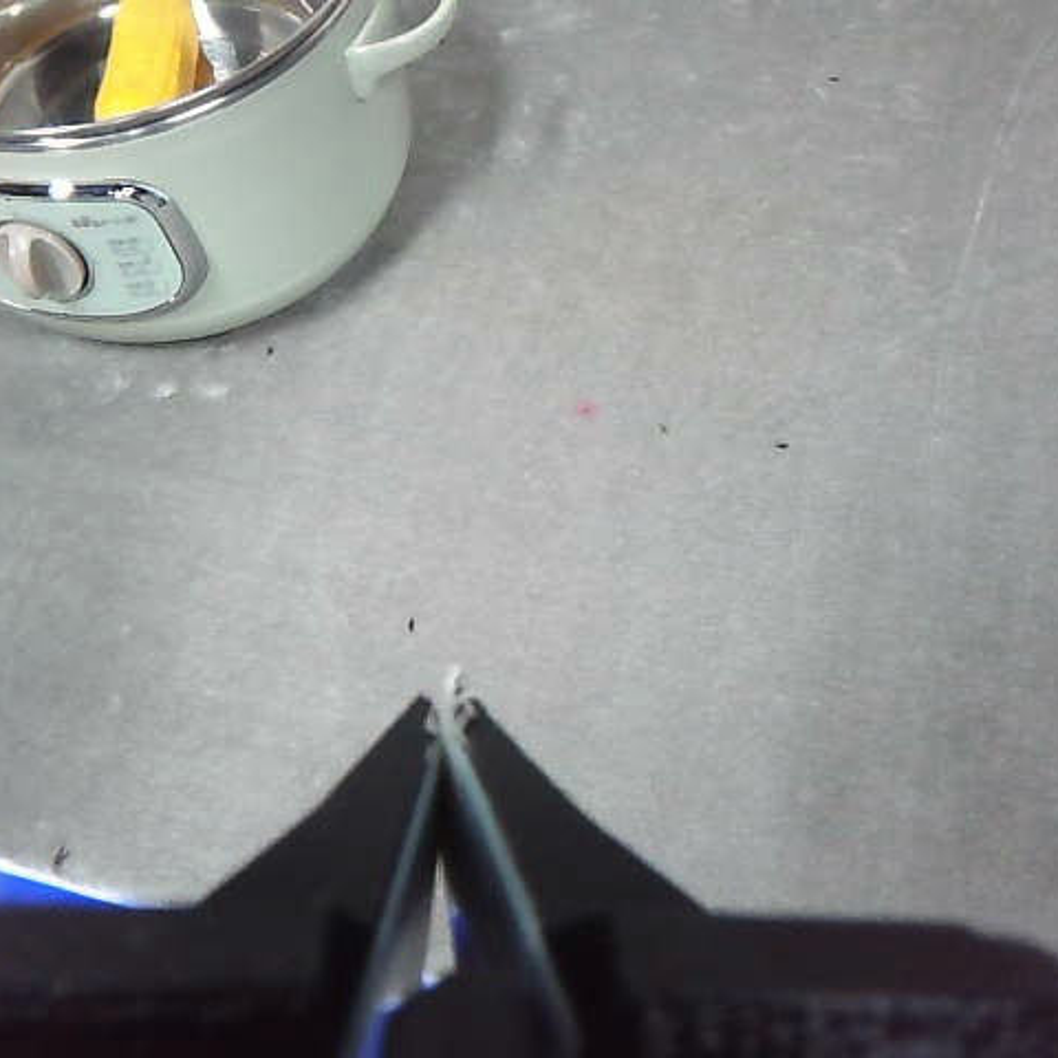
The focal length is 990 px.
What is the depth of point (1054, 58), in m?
0.55
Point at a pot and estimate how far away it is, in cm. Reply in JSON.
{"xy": [168, 221], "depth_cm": 40.3}
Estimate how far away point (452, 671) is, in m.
0.41
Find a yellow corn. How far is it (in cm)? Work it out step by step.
Pixel: (155, 49)
Edge pixels: (109, 59), (203, 59)
Apparent size = 203 − 109 = 94 px
Physical size ≈ 5.0 cm
Depth = focal length × physical size ÷ apparent size = 990 × 5.0 ÷ 94 = 52.7 cm
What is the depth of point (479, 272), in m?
0.51
